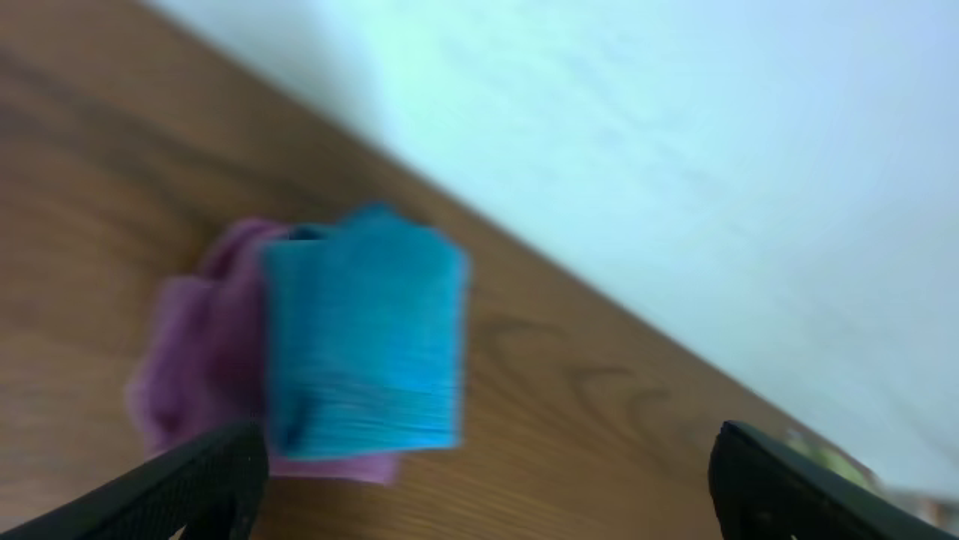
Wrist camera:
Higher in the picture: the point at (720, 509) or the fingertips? The fingertips
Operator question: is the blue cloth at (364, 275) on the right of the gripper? No
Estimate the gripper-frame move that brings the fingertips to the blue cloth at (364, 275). Left by 6.3 cm; down by 4.4 cm; forward by 16.2 cm
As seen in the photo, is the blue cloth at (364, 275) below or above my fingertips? Above
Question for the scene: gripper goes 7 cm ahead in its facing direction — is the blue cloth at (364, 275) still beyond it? Yes
